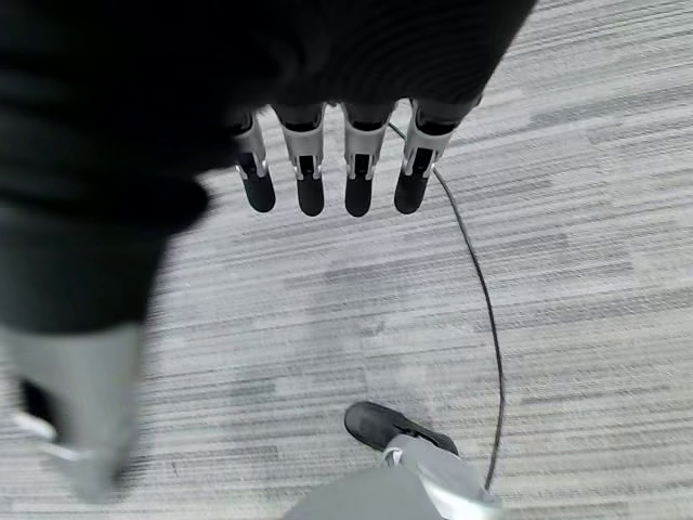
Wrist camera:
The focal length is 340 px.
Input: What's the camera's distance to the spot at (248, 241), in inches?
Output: About 25.5 inches
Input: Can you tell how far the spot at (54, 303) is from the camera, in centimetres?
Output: About 6.3 centimetres
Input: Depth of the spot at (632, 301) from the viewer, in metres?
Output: About 0.491 metres
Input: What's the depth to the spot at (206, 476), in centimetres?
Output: About 57.4 centimetres
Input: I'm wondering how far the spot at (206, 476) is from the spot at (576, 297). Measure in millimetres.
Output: About 651 millimetres
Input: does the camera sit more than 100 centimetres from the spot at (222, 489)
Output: No
